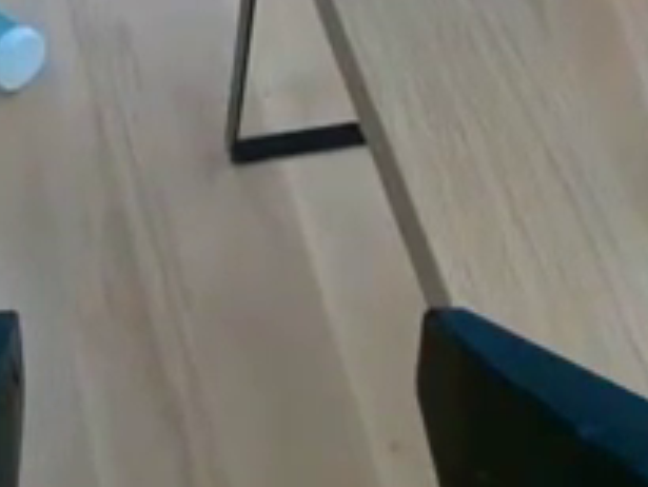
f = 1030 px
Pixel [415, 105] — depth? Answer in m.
In camera coordinates, pixel [415, 105] has a depth of 0.241m.
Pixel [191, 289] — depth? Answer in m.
In camera coordinates, pixel [191, 289] has a depth of 0.372m.
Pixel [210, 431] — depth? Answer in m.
In camera coordinates, pixel [210, 431] has a depth of 0.346m.
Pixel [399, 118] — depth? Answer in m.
In camera coordinates, pixel [399, 118] has a depth of 0.238m.
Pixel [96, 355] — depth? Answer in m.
In camera coordinates, pixel [96, 355] has a depth of 0.352m.
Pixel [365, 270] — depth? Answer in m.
In camera coordinates, pixel [365, 270] has a depth of 0.388m.
